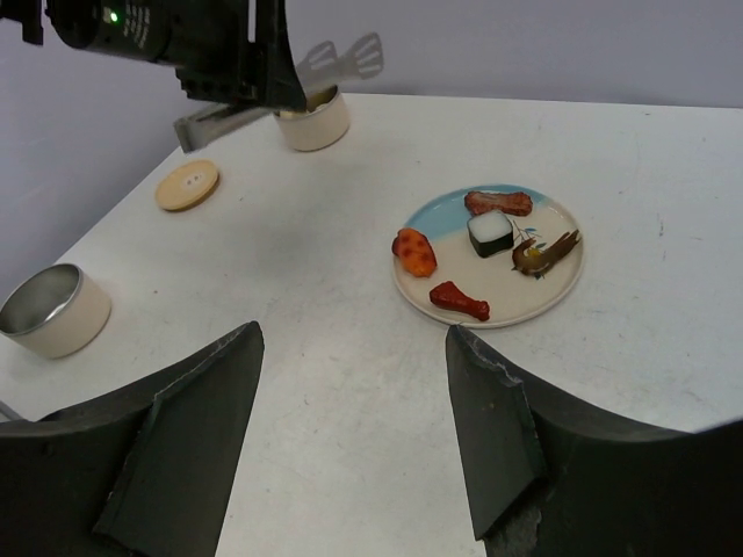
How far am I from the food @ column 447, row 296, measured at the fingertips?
12.6 inches.

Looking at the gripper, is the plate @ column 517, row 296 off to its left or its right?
Right.

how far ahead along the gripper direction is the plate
7.9 inches.

